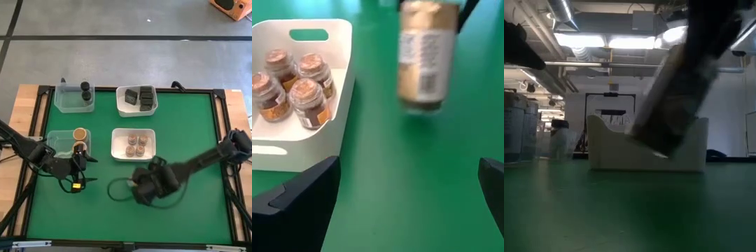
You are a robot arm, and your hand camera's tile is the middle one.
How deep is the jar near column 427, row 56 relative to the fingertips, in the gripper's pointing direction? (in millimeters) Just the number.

134

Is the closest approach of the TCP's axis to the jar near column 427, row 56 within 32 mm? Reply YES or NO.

NO

